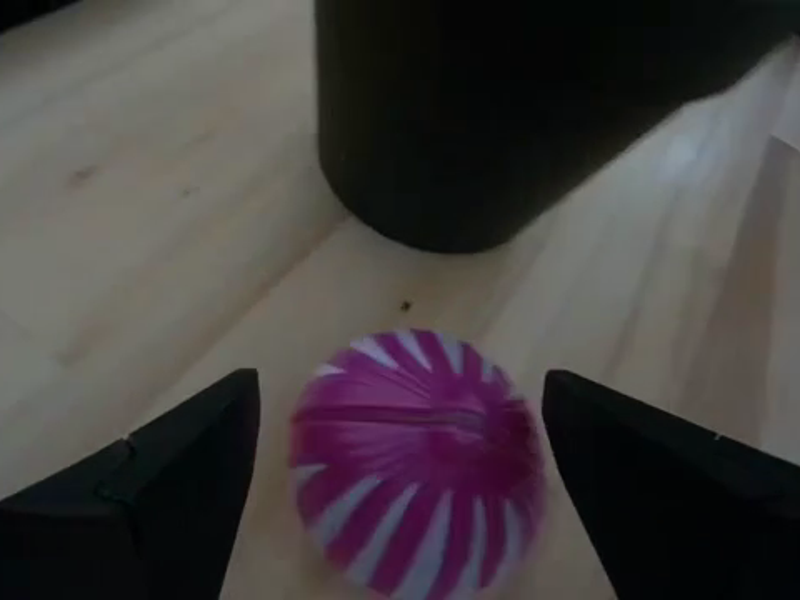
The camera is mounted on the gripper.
up or down, tool frame, gripper line to the small purple-and-white striped spiky ball, how far
Use mm. No need to be exact.
=> down: 4
